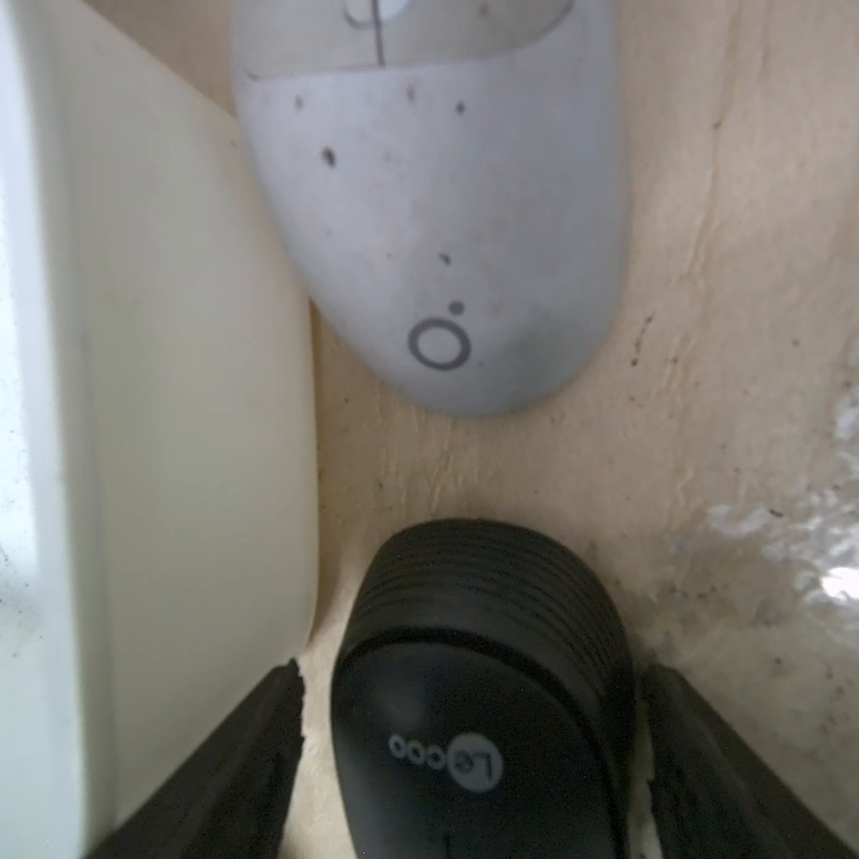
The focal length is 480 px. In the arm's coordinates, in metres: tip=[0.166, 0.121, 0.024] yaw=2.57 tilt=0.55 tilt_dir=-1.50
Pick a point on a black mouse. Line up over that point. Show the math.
Black mouse: pixel (481, 751)
Spot straight below the gripper: (475, 700)
Offset right in the picture ≈ 0.004 m
Offset up in the picture ≈ -0.003 m
Picture right, in the arm's axes = (cos(yaw), sin(yaw)) = (cos(2.57), sin(2.57)) = (-0.841, 0.541)
Picture up, in the arm's axes = (-sin(yaw), cos(yaw)) = (-0.541, -0.841)
Move = offset right × picture right + offset up × picture up = 0.004 × (-0.841, 0.541) + (-0.003) × (-0.541, -0.841) = (-0.002, 0.005) m
New position = tip + move = (0.166, 0.121) + (-0.002, 0.005) = (0.164, 0.126) m
Distance to move = √((-0.002)² + 0.005²) = 0.005 m
Lined up before the move (within 0.02 m)? 0.005 < 0.02, so yes
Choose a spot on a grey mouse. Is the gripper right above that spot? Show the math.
Grey mouse: pixel (434, 222)
Spot straight below the gripper: (475, 700)
Offset right in the picture ≈ 0.001 m
Offset up in the picture ≈ 0.079 m
Picture right, in the arm's axes = (cos(yaw), sin(yaw)) = (cos(2.57), sin(2.57)) = (-0.841, 0.541)
Picture up, in the arm's axes = (-sin(yaw), cos(yaw)) = (-0.541, -0.841)
Move = offset right × picture right + offset up × picture up = 0.001 × (-0.841, 0.541) + 0.079 × (-0.541, -0.841) = (-0.044, -0.066) m
New position = tip + move = (0.166, 0.121) + (-0.044, -0.066) = (0.122, 0.055) m
Distance to move = √((-0.044)² + (-0.066)²) = 0.079 m
Lined up (within 0.02 m)? 0.079 ≥ 0.02, so no
